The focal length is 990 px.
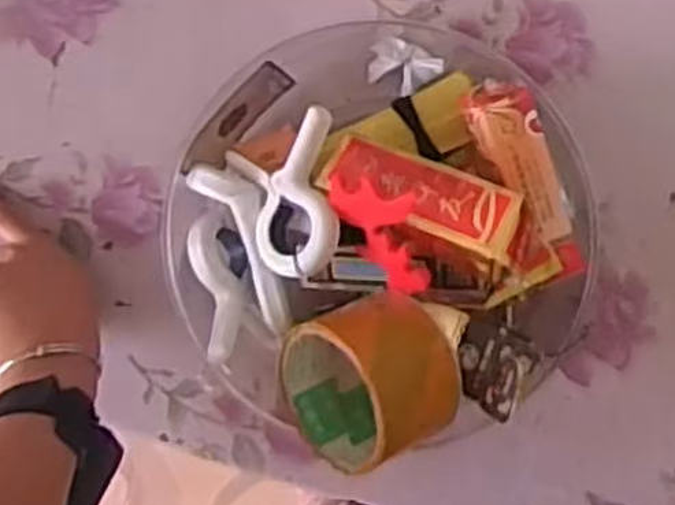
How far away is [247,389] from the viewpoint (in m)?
0.657

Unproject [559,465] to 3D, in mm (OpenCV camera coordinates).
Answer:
(143, 138, 636)

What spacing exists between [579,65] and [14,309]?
383mm

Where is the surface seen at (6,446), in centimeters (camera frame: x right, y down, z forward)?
(-17.7, 10.4, 53.9)

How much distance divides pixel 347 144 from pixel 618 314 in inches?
8.07

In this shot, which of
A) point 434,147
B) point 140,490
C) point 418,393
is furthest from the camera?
point 140,490

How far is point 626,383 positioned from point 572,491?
3.09 inches

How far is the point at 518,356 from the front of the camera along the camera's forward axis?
52.4cm

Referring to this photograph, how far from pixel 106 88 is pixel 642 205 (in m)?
0.357

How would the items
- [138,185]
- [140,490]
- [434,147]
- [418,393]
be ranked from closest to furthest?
1. [418,393]
2. [434,147]
3. [138,185]
4. [140,490]

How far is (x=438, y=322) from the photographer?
56.4 cm

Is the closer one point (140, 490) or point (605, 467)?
point (605, 467)

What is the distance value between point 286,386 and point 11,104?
0.269 metres

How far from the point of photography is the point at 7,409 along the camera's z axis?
0.570 meters

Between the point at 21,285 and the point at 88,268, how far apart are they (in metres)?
0.057

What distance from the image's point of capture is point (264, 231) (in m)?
0.571

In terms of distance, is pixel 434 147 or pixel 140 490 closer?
pixel 434 147

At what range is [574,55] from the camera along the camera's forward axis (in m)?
0.606

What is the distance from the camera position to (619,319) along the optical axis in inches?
24.39

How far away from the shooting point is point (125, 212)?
0.662 metres

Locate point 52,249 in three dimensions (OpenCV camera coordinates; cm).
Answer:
(-18.4, -0.2, 65.1)

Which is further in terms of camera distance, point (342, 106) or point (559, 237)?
point (342, 106)

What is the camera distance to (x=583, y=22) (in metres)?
0.603
